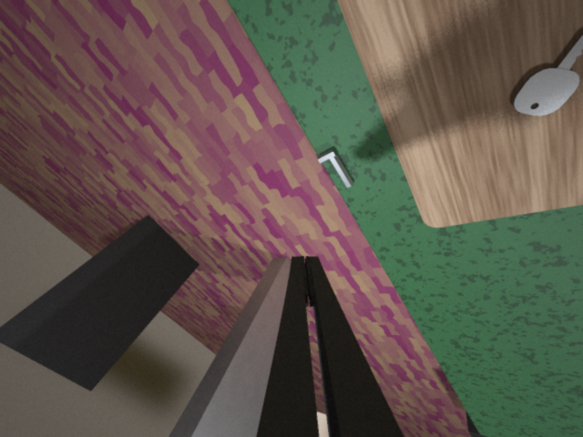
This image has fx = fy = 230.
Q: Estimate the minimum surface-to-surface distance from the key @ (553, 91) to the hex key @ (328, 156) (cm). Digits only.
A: 13
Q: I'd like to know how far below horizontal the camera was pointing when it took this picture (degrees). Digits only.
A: 44
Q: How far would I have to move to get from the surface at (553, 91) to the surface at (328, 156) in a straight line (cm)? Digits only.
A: 16
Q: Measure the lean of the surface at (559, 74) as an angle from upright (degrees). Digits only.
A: 89
